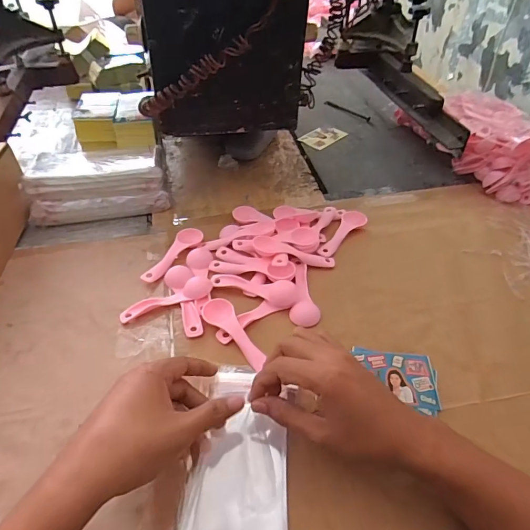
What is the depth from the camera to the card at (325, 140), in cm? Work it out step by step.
Edges: (298, 140), (347, 133)
True size parallel to the image plane ≈ 10.0 cm
Apparent size = √((347 − 298)² + (140 − 133)²) = 49 px
Focal length ≈ 400 px
Depth = focal length × true size ÷ apparent size = 400 × 10.0 ÷ 49 = 81.6 cm
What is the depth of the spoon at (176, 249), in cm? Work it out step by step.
Edges: (141, 280), (198, 229)
True size parallel to the image plane ≈ 10.3 cm
Apparent size = √((198 − 141)² + (280 − 229)²) = 76 px
Depth = focal length × true size ÷ apparent size = 400 × 10.3 ÷ 76 = 54.2 cm
